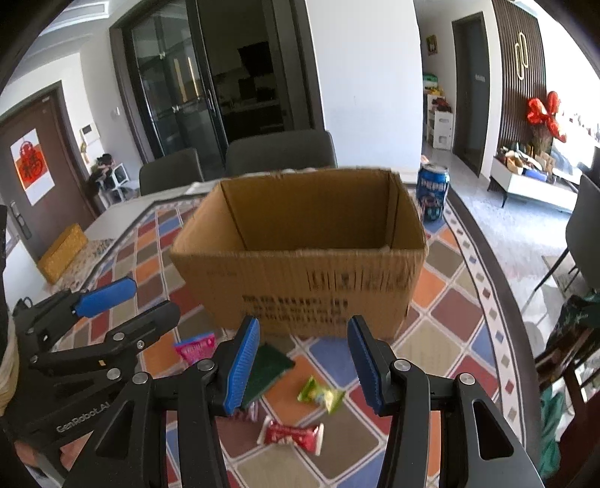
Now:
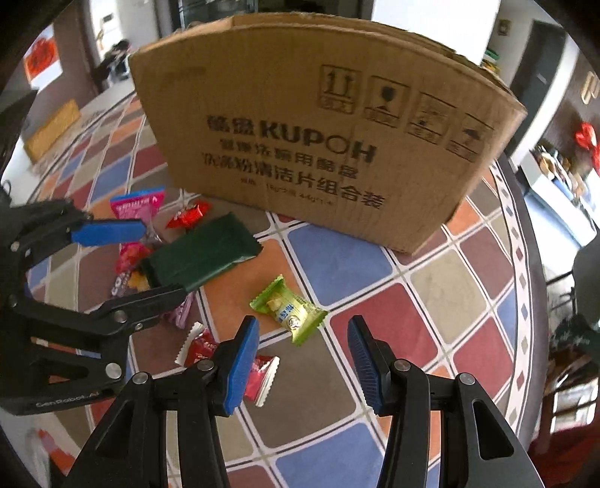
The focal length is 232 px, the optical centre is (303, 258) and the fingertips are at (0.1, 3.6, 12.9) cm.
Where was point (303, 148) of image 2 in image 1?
[306, 306]
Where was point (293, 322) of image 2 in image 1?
[326, 402]
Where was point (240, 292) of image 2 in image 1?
[288, 392]
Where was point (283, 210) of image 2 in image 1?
[301, 333]
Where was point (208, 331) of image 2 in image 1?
[274, 419]
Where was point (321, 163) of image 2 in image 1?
[319, 311]
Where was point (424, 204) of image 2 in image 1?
[387, 314]
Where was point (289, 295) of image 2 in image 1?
[320, 387]
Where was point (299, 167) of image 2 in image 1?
[306, 314]
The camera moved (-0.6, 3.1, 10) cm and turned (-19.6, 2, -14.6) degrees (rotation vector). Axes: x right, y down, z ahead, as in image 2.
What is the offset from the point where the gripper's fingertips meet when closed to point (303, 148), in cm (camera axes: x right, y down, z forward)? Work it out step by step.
Same point in image 1: (306, 306)
Lens distortion: too large to triangulate
Depth ~ 12.0 cm
Right of the camera ~ 0.0 cm
Down from the camera ~ -6.2 cm
From the fingertips = (right, down, depth) - fingertips = (0.0, -6.2, 12.0) - (0.1, 3.6, 12.9) = (-0.1, -9.8, -0.9) cm
Between the fingers? no
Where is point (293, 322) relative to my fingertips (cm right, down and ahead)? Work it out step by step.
Same point in image 1: (326, 402)
Lens distortion: too large to triangulate
Depth ~ 14.0 cm
Right of the camera = (x - centre x) * depth / focal length = (293 - 303) * 14.0 / 232 = -0.6 cm
Down from the camera = (y - centre y) * depth / focal length = (322 - 258) * 14.0 / 232 = 3.9 cm
From the fingertips = (right, down, depth) - fingertips = (-0.6, 3.9, 14.0) - (0.1, 3.6, 12.9) = (-0.7, 0.3, 1.1) cm
Between the fingers? maybe
